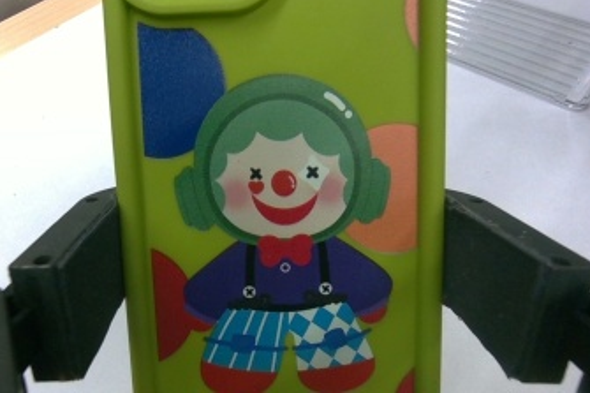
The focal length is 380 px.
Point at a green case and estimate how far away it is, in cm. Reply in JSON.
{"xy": [275, 74], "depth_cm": 7.2}
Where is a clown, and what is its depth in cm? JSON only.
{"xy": [286, 178], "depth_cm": 7.5}
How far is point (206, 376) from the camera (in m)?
0.08
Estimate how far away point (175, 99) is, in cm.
7.3
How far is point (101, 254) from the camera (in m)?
0.07
